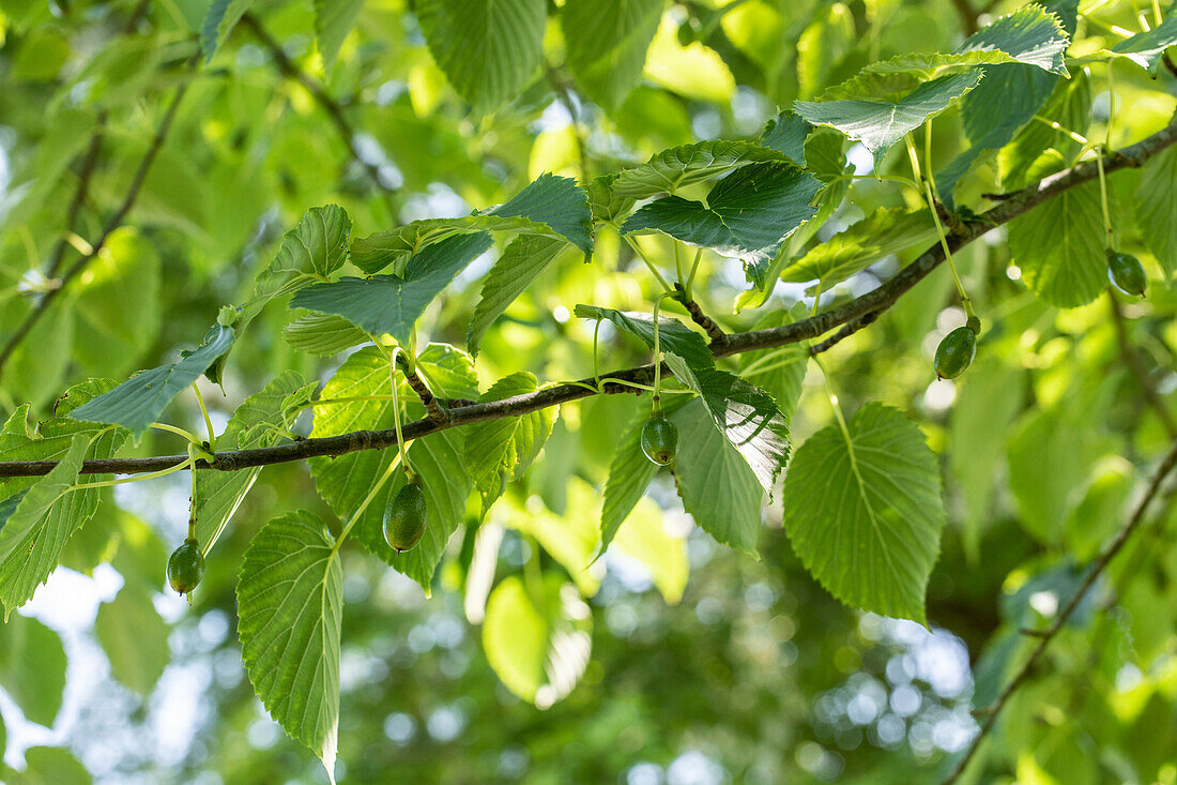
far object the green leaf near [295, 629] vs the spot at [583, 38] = the spot at [583, 38]
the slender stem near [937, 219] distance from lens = 401 millimeters
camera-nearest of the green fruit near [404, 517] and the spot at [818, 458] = the green fruit near [404, 517]
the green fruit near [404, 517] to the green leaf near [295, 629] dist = 70 millimeters
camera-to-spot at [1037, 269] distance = 504 millimeters
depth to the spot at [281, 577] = 400 millimeters
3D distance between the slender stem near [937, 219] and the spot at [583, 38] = 238 millimeters
